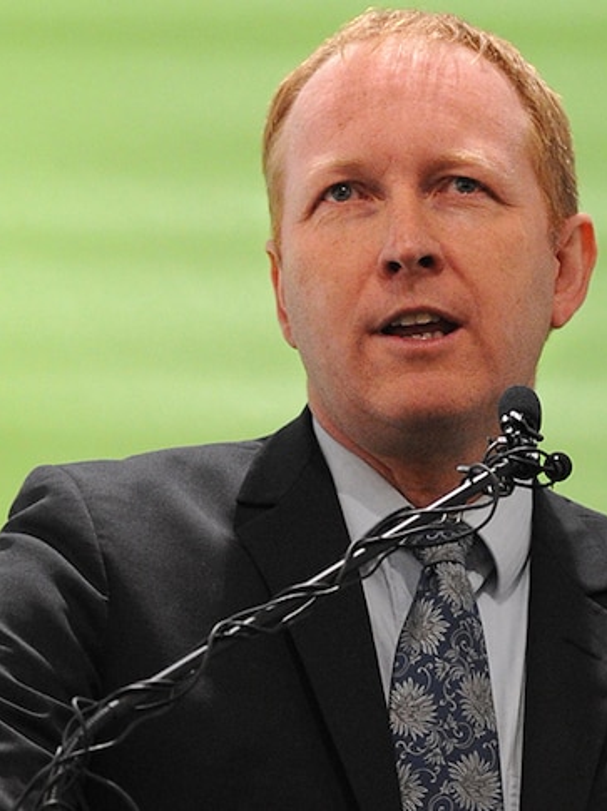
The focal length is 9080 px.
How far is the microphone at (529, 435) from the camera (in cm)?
422.5
